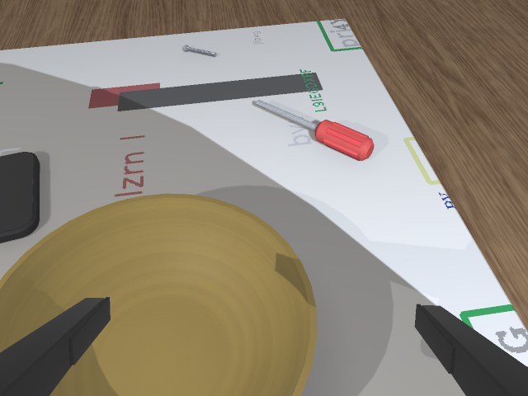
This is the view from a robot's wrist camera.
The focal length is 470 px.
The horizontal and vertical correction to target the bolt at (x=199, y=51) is 6.0 cm left and 12.3 cm up.
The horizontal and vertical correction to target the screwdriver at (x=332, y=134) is 4.6 cm right and 5.1 cm up.
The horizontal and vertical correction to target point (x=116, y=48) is 14.0 cm left and 12.9 cm up.
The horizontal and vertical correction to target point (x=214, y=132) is 3.8 cm left and 5.2 cm up.
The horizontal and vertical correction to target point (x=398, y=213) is 8.3 cm right and 0.4 cm up.
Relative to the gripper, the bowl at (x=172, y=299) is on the left.
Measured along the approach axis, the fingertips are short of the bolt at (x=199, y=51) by 30.2 cm.
